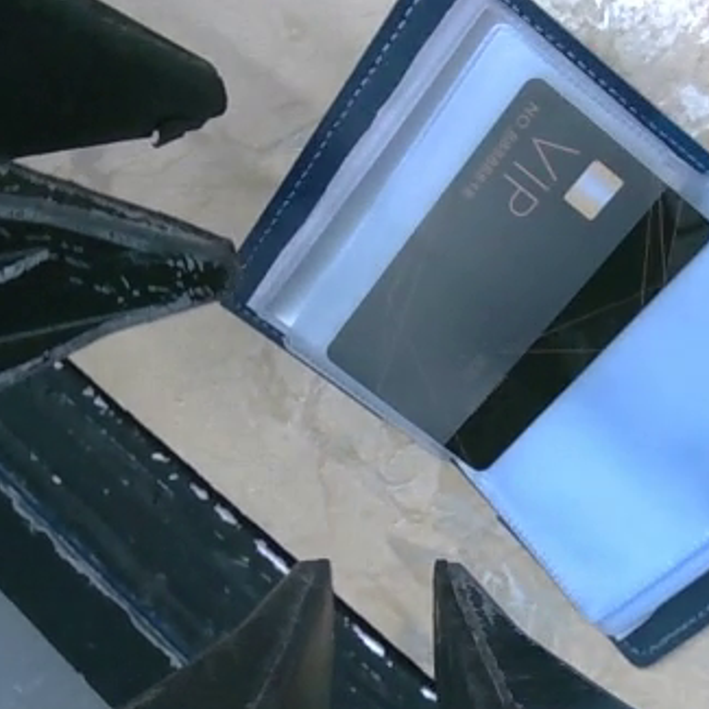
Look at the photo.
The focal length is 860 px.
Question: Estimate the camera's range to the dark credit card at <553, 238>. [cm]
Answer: 19.8

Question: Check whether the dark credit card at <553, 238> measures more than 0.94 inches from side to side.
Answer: Yes.

